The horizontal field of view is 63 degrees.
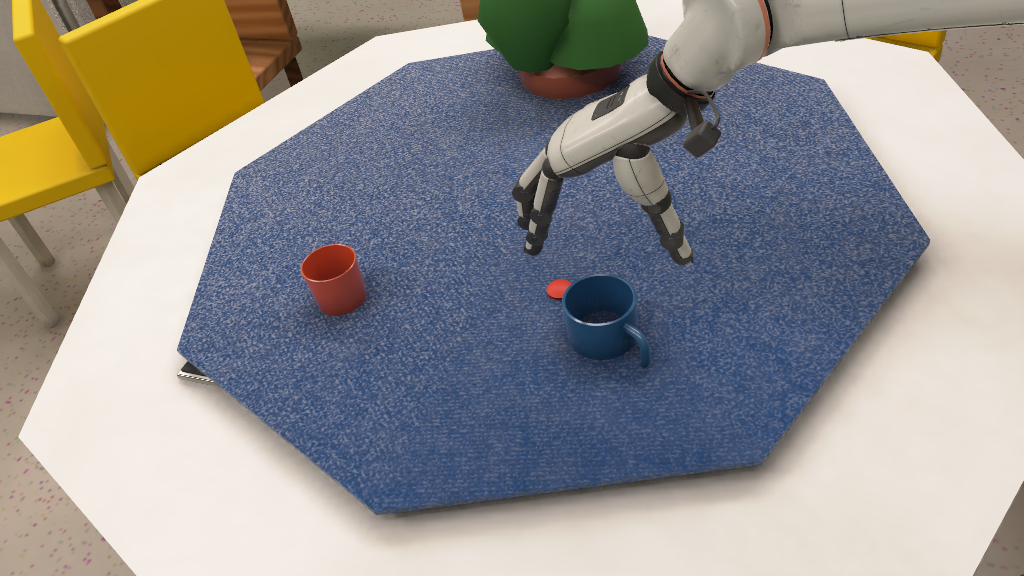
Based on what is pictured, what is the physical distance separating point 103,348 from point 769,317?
936 mm

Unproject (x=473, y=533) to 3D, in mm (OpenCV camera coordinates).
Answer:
(-42, 268, 914)

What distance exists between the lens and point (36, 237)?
2615 millimetres

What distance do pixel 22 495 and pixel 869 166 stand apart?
1.985 metres

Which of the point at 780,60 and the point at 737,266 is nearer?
the point at 737,266

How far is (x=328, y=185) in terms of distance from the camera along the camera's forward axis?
138.8 cm

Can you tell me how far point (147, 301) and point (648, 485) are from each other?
2.700 feet

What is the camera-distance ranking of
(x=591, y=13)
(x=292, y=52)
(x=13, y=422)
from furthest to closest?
1. (x=292, y=52)
2. (x=13, y=422)
3. (x=591, y=13)

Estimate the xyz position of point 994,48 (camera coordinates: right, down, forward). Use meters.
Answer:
(1.599, -0.794, 2.780)

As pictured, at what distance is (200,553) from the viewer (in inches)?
37.30

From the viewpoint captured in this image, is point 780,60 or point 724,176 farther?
point 780,60

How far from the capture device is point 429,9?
3652 millimetres

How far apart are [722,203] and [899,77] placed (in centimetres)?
48.4

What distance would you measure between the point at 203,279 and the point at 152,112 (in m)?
1.058

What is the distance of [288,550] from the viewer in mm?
933

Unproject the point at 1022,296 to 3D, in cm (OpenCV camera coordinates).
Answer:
(63.4, 1.1, 104.1)

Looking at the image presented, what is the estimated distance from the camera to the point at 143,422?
3.632ft

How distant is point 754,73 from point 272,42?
1.714 meters

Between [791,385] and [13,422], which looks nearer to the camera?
[791,385]

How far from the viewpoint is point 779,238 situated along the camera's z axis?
113.4 cm

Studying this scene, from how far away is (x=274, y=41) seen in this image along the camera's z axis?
8.643 ft

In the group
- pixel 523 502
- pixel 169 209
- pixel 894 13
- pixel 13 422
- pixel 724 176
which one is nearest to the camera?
pixel 894 13

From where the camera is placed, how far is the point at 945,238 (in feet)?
3.720
